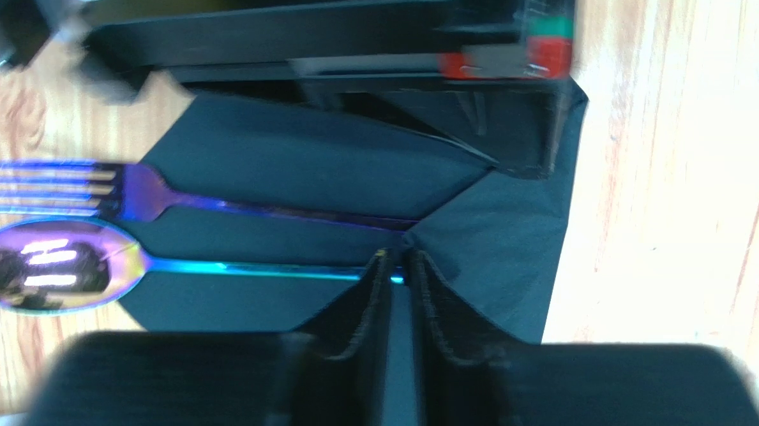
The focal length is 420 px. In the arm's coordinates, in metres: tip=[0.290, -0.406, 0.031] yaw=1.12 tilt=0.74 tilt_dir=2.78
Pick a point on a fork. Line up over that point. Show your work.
Fork: at (81, 189)
Going straight down, the gripper lands at: (405, 253)
Gap right in the image: about -0.135 m
Gap up in the image: about 0.025 m
Image right, in the arm's axes = (cos(yaw), sin(yaw)) = (cos(1.12), sin(1.12)) = (0.436, 0.900)
Image up, in the arm's axes = (-sin(yaw), cos(yaw)) = (-0.900, 0.436)
Move = gap right * image right + gap up * image up = -0.135 * (0.436, 0.900) + 0.025 * (-0.900, 0.436) = (-0.081, -0.111) m
Target = tip + move = (0.290, -0.406) + (-0.081, -0.111) = (0.209, -0.517) m
Length of the move = sqrt((-0.081)^2 + (-0.111)^2) = 0.137 m
Lined up before moving (within 0.02 m)? 0.137 >= 0.02, so no
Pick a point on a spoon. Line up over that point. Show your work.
Spoon: at (67, 263)
Going straight down, the gripper lands at: (405, 253)
Gap right in the image: about -0.142 m
Gap up in the image: about -0.007 m
Image right, in the arm's axes = (cos(yaw), sin(yaw)) = (cos(1.12), sin(1.12)) = (0.436, 0.900)
Image up, in the arm's axes = (-sin(yaw), cos(yaw)) = (-0.900, 0.436)
Move = gap right * image right + gap up * image up = -0.142 * (0.436, 0.900) + (-0.007) * (-0.900, 0.436) = (-0.056, -0.131) m
Target = tip + move = (0.290, -0.406) + (-0.056, -0.131) = (0.234, -0.537) m
Length of the move = sqrt((-0.056)^2 + (-0.131)^2) = 0.142 m
Lined up before moving (within 0.02 m)? 0.142 >= 0.02, so no
